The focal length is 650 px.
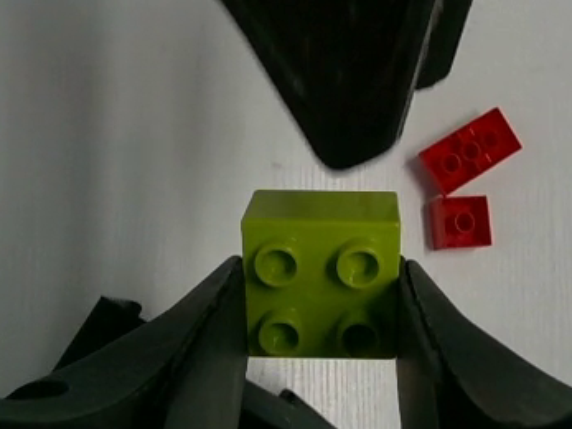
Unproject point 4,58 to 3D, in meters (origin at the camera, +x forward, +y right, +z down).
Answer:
(0.389, -0.162, -0.091)

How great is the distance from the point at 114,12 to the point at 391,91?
342mm

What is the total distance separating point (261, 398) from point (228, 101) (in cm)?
20.7

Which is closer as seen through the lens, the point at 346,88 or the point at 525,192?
the point at 346,88

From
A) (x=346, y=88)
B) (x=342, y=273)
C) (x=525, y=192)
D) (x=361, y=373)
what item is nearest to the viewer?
(x=346, y=88)

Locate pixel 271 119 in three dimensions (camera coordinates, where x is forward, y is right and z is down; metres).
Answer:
(0.404, -0.008, -0.059)

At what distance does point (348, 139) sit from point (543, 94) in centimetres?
37.7

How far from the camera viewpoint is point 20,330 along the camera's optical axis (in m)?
0.370

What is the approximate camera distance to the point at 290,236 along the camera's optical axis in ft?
0.416

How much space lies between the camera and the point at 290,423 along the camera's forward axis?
0.253m

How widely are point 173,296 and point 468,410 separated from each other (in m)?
0.327

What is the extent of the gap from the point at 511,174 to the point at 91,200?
26.6cm

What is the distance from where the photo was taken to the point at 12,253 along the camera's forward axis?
0.375 meters

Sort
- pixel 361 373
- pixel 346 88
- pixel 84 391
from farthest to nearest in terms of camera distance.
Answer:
pixel 361 373
pixel 346 88
pixel 84 391

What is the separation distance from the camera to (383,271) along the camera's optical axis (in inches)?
4.91

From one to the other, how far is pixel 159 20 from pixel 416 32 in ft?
1.109

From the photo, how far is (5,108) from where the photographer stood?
0.385 meters

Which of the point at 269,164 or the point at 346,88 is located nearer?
the point at 346,88

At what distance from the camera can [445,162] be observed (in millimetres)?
396

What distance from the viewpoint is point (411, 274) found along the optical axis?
0.429 ft

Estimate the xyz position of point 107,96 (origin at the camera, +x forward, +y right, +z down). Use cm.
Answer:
(39.3, -10.4, -7.0)

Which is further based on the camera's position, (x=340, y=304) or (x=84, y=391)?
(x=340, y=304)

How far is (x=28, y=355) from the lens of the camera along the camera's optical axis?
0.368 metres
